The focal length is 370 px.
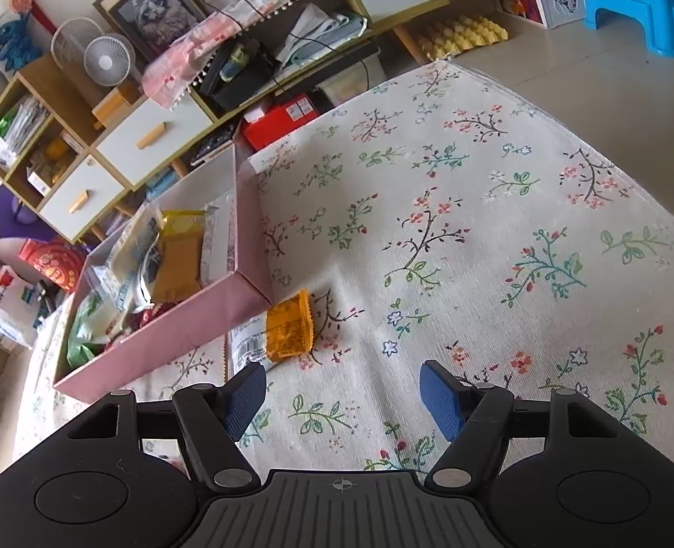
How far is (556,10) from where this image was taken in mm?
797

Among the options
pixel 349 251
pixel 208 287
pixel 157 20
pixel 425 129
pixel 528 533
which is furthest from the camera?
pixel 157 20

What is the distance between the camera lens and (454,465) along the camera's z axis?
0.06 meters

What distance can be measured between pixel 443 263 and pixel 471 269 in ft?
0.06

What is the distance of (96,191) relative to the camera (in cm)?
103.5

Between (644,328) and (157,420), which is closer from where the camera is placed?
(157,420)

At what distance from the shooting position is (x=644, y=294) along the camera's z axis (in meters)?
0.14

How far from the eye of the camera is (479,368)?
16.4cm

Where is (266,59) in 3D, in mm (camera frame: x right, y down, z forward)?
(-200, -600, 909)

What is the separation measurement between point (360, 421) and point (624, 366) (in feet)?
0.43

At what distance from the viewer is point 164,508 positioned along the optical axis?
4.5 cm

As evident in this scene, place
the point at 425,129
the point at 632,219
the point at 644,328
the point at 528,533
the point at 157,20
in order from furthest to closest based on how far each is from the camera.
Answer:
the point at 157,20
the point at 425,129
the point at 632,219
the point at 644,328
the point at 528,533

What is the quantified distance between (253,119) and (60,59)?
0.75 metres

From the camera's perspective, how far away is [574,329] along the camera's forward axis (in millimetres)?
149

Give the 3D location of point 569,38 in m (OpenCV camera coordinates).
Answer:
(0.685, -0.706, 0.784)

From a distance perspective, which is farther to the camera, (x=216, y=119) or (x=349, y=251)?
(x=216, y=119)

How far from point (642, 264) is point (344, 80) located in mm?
1016

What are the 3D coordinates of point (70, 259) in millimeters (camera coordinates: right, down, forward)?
(-1106, -62, 1260)

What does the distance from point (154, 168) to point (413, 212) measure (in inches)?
41.50

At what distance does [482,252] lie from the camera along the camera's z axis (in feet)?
0.65

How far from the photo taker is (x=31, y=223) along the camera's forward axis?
106.6 cm

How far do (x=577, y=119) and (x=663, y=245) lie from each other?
2.200 feet

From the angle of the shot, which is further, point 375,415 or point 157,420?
point 375,415
